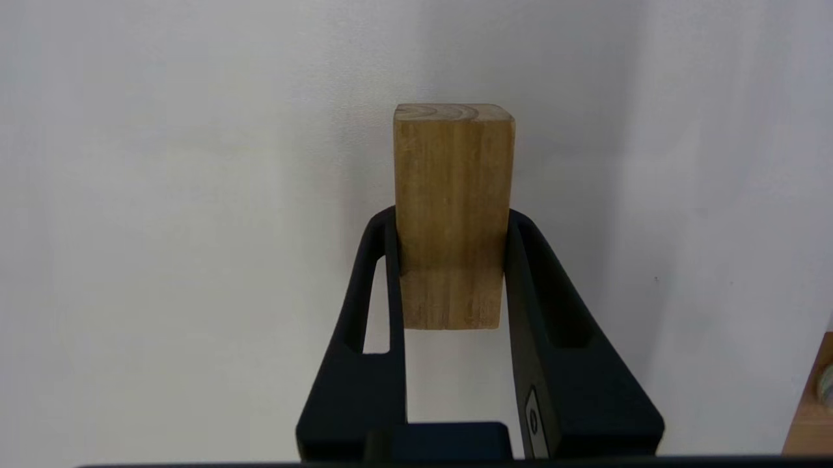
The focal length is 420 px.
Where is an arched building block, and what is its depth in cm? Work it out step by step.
Pixel: (451, 195)
Opposite edges: (396, 216), (508, 216)
Apparent span = 508 − 396 = 112 px
Real span ≈ 2.9 cm
Depth = focal length × real span ÷ apparent span = 420 × 2.9 ÷ 112 = 10.9 cm
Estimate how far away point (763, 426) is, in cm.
16.4
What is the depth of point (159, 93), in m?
0.12
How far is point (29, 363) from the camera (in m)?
0.16
